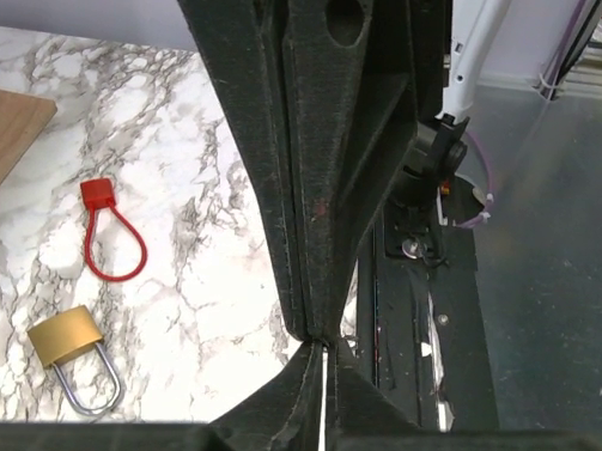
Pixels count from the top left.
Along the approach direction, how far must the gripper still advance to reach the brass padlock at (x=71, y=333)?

Around 7.0 inches.

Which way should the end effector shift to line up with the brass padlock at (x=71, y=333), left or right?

Left.

